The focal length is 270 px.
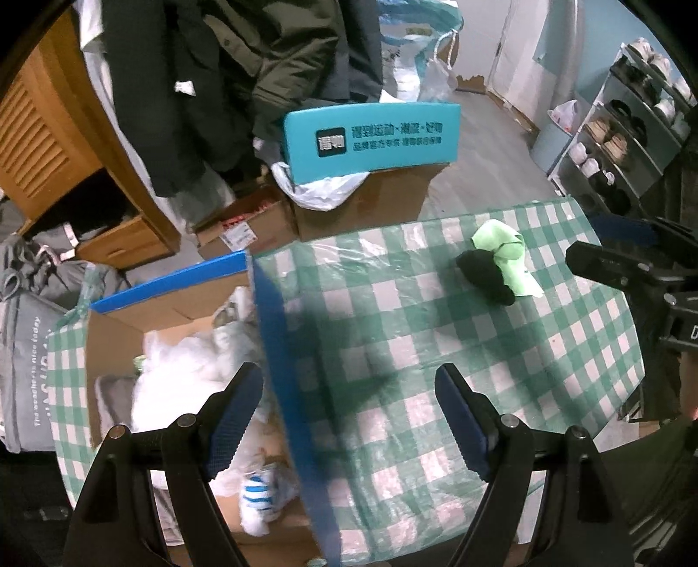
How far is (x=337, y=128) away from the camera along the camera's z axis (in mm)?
386

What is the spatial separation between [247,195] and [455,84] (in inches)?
24.34

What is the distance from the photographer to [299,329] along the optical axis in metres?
0.291

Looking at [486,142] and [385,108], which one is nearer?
[385,108]

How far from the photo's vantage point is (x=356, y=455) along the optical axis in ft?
0.785

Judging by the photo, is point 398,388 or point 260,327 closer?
point 260,327

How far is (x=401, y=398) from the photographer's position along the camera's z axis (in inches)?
10.73

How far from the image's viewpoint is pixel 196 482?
1.83 inches

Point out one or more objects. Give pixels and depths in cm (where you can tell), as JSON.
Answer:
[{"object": "teal box", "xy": [371, 140], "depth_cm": 41.6}, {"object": "wooden cabinet", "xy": [48, 131]}, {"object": "blue-edged cardboard box", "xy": [271, 349], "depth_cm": 19.4}, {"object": "light green cloth", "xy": [511, 253], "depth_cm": 31.8}, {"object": "shoe rack", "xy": [628, 131]}, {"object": "blue-striped sock", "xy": [258, 497], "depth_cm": 18.8}]

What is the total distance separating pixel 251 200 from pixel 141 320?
52.6 cm

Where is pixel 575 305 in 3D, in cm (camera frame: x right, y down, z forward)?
(37.7, 2.0, 32.3)

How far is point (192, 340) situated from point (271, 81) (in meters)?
0.380

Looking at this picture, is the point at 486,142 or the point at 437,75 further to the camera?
the point at 486,142

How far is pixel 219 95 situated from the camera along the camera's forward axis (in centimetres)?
32.1

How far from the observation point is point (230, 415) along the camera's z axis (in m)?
0.079

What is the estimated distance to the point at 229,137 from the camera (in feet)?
1.300

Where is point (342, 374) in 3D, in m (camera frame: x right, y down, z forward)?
(-0.006, 0.084, 0.273)

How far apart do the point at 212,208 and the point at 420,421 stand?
73.3 centimetres
